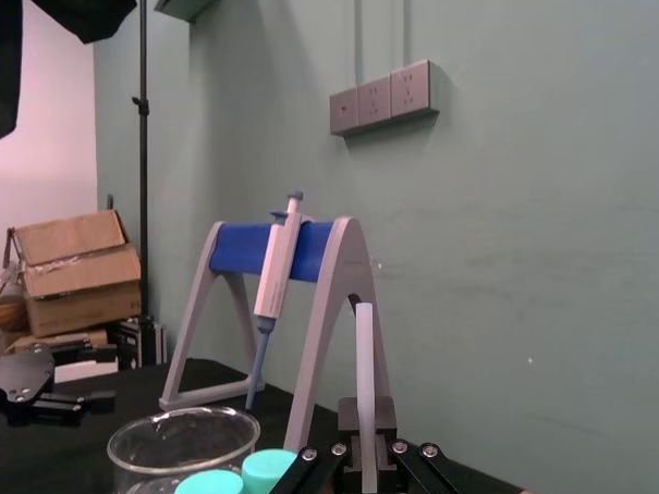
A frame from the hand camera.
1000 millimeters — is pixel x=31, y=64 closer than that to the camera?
No.
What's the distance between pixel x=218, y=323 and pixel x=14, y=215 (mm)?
Roughly 1616 millimeters in a straight line.
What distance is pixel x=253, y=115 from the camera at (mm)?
Roughly 1262 millimeters from the viewpoint.
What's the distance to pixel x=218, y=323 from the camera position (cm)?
I'd say 147.8 centimeters.
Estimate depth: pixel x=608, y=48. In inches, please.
I'd say 23.1 inches.
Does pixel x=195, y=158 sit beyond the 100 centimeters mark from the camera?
Yes.
